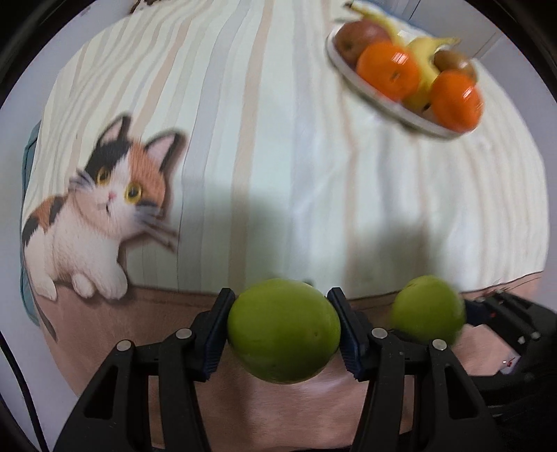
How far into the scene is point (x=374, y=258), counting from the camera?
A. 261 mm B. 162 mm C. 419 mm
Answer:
B
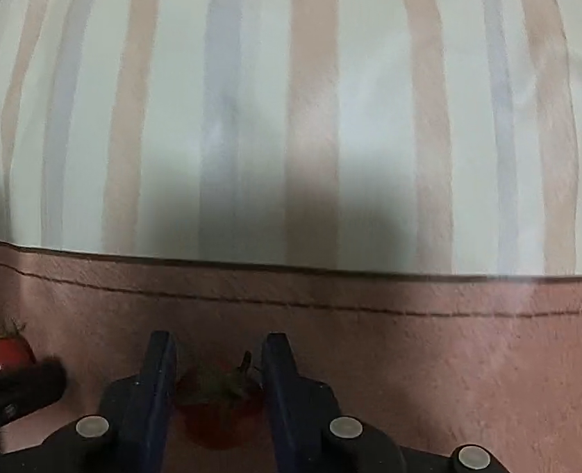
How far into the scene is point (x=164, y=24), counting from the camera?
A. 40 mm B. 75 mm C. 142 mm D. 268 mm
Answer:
C
